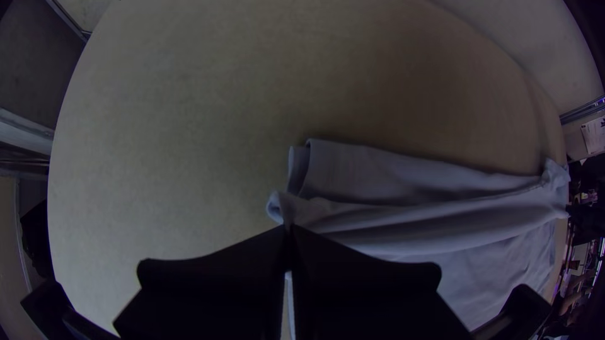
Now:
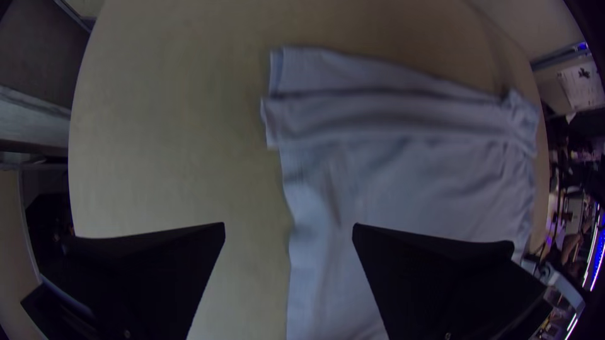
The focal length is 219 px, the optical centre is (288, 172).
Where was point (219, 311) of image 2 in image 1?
out of view
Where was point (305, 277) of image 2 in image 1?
out of view
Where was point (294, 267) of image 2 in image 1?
out of view
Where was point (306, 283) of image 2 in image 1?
out of view
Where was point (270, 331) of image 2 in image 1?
out of view
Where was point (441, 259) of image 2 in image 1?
on the gripper
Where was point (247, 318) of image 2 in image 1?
out of view
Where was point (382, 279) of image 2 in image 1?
on the gripper
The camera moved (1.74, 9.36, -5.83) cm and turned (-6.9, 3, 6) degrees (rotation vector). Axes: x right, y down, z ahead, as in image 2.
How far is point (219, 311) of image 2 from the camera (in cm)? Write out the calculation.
In image 1: out of view, so can't triangulate
Depth by eye: about 19.8 cm
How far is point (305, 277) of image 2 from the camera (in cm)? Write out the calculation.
In image 1: out of view, so can't triangulate
Depth by eye: about 21.0 cm
